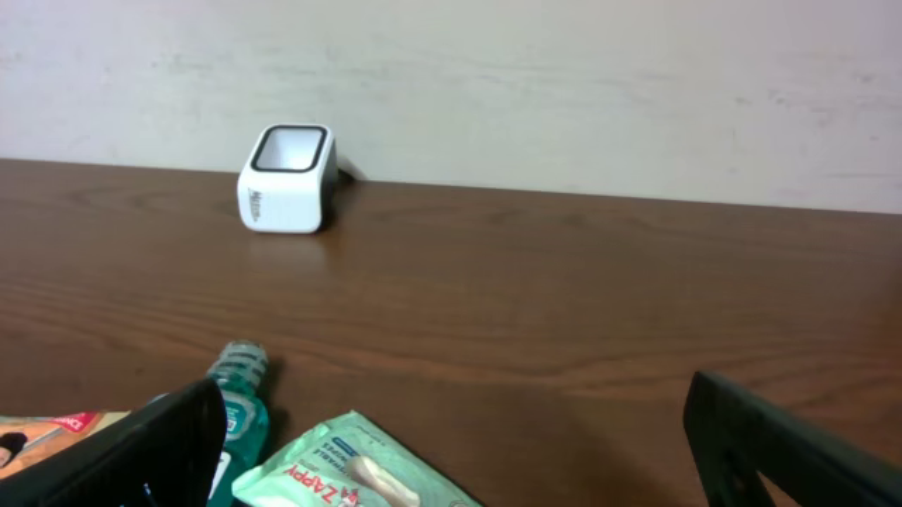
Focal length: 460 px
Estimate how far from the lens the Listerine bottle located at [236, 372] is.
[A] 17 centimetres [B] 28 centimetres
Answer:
B
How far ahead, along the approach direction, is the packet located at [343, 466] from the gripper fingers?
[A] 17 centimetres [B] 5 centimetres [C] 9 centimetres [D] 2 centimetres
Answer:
C
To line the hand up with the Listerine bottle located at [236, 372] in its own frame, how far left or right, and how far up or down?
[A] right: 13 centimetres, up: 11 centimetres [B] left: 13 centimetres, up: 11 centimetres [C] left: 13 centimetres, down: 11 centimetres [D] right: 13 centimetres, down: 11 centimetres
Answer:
C
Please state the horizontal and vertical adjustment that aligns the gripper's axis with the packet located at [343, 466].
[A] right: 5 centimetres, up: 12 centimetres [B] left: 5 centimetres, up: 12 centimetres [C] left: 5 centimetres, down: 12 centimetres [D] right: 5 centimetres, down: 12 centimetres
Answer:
C
